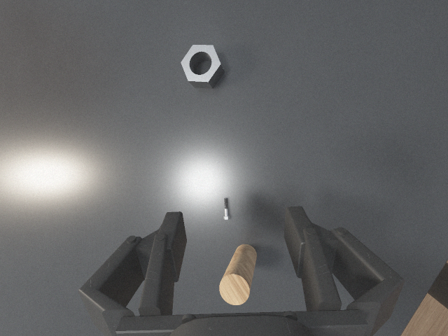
Query: Is the nut near 196,59 less than 0.1m from where the fingers end?
Result: Nope
Query: Tell me the gap between the fingertips and the bolt near 226,210. In metres, please. Just the number.
Result: 0.104
Query: State the gripper-frame displacement from the fingertips to the cylinder near 238,276. In metres, please. Just the number. Count right and down and forward as positive.
Result: [+0.005, +0.056, +0.008]
